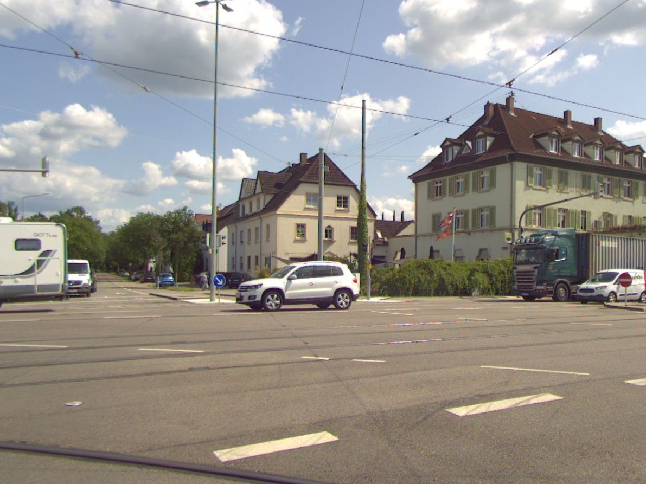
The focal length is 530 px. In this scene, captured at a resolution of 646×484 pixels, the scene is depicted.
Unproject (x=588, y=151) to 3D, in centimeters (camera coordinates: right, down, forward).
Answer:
(2320, -761, 4564)

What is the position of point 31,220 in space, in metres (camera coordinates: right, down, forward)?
(-9.44, -0.65, 18.01)

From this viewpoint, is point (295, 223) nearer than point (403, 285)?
No

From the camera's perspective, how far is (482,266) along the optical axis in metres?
34.4

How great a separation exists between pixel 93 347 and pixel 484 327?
8241 mm

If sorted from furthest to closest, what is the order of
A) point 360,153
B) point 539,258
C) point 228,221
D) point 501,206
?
1. point 228,221
2. point 501,206
3. point 360,153
4. point 539,258

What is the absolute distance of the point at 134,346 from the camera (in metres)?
9.13

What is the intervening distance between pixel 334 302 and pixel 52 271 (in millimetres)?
9491

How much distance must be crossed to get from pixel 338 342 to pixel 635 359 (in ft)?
15.7

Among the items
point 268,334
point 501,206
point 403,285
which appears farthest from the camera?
point 501,206

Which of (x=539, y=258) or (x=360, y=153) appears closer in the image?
(x=539, y=258)

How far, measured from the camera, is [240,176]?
64571mm

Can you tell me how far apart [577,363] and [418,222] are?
43.7 m

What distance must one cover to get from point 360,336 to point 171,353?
12.1ft

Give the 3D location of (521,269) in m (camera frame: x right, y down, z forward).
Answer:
(10.96, 1.42, 28.77)

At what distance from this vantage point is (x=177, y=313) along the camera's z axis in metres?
14.8

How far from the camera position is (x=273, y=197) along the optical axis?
53.5m

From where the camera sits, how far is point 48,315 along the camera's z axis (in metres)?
13.7

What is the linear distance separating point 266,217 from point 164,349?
45727 mm

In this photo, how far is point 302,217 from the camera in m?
52.7

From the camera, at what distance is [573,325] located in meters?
12.9

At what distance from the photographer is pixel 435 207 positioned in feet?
159

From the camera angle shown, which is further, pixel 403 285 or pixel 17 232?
pixel 403 285
